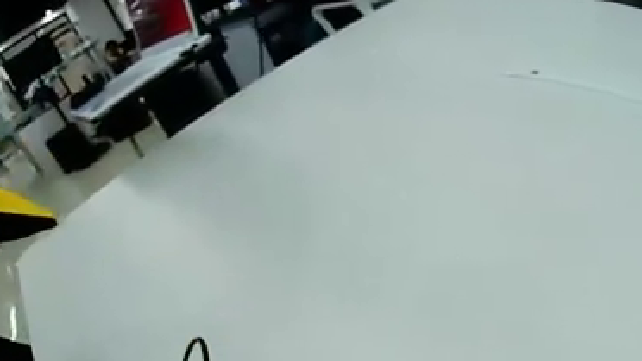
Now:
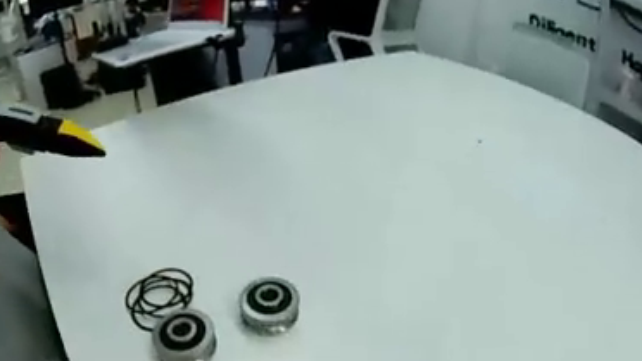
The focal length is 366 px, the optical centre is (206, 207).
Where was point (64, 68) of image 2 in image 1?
[67, 129]
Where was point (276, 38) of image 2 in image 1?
[261, 33]
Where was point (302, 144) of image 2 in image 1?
[328, 145]
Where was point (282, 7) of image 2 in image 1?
[255, 1]
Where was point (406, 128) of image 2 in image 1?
[442, 83]
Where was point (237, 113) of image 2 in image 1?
[240, 124]
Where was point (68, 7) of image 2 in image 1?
[50, 70]
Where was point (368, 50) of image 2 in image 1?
[357, 13]
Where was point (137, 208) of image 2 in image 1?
[141, 300]
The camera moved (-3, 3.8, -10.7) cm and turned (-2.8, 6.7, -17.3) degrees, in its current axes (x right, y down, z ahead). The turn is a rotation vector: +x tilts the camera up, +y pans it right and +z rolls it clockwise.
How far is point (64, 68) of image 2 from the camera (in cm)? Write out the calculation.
Same point in image 1: (67, 129)
Lens distortion: too large to triangulate
Depth ≈ 307.2 cm
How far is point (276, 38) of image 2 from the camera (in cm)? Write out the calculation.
Same point in image 1: (261, 33)
Lens distortion: too large to triangulate
Depth ≈ 194.1 cm
